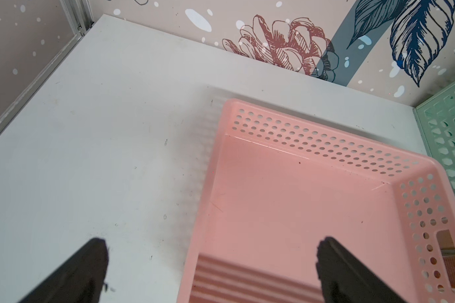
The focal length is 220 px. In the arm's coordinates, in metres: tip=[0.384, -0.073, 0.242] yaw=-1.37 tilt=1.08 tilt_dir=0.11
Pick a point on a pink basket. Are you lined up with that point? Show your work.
Pink basket: at (301, 181)
Going straight down, the gripper lands at: (186, 266)
Error right in the image ≈ 0.187 m
Error up in the image ≈ 0.116 m
Image right, in the arm's axes = (cos(yaw), sin(yaw)) = (cos(-1.37), sin(-1.37)) = (0.199, -0.980)
Image up, in the arm's axes = (-sin(yaw), cos(yaw)) = (0.980, 0.199)
Move = error right · image right + error up · image up = 0.187 · (0.199, -0.980) + 0.116 · (0.980, 0.199) = (0.151, -0.160) m
Target = tip + move = (0.384, -0.073) + (0.151, -0.160) = (0.535, -0.233) m
Length of the move = √(0.151² + (-0.160)²) = 0.220 m
Lined up (within 0.02 m)? 0.220 ≥ 0.02, so no
